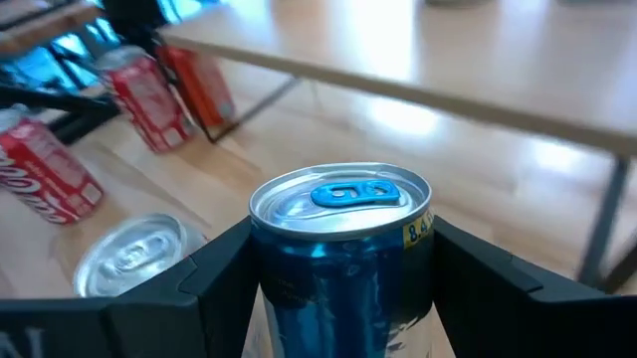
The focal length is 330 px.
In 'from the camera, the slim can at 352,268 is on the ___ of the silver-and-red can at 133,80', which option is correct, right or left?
Right
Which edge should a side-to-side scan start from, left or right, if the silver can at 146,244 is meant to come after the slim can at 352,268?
Right
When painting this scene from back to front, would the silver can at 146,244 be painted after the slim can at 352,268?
No
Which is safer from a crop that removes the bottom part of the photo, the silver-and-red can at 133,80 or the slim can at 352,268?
The silver-and-red can
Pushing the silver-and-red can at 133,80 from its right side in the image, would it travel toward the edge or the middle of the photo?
The edge
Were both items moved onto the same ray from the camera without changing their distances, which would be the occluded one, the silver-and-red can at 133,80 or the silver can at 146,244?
The silver-and-red can
